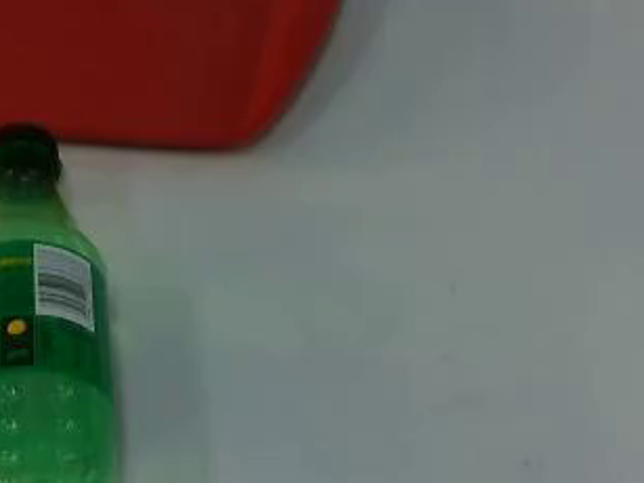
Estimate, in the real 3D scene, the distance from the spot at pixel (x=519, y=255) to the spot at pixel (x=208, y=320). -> approximately 132 millimeters
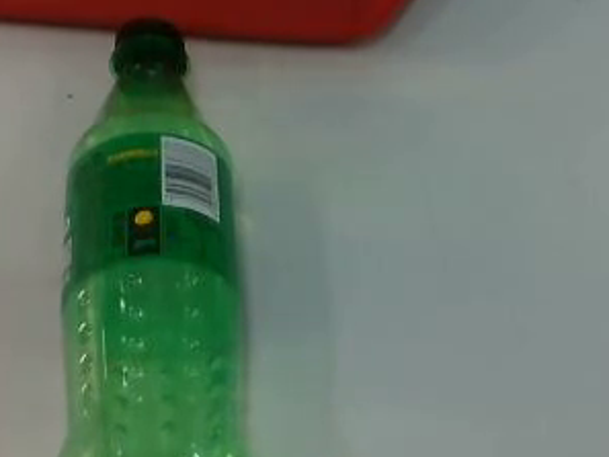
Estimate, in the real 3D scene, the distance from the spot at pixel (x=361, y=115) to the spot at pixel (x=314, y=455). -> approximately 167 millimeters
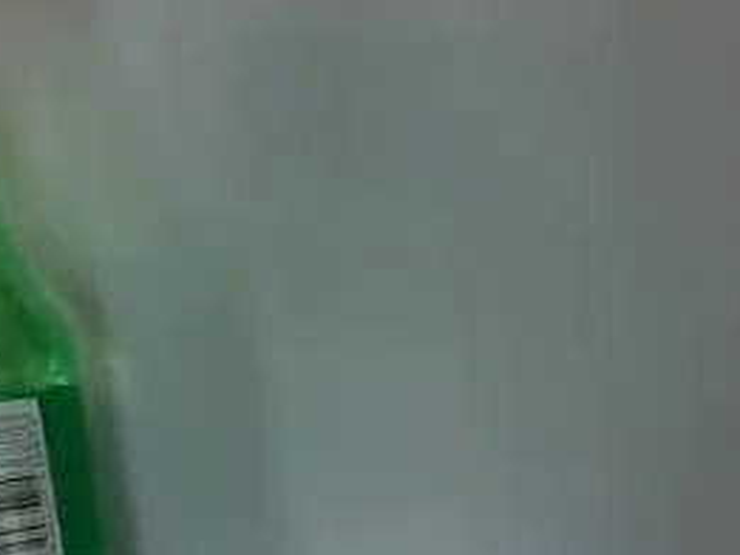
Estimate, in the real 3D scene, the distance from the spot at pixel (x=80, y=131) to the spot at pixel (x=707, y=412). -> approximately 145 millimeters
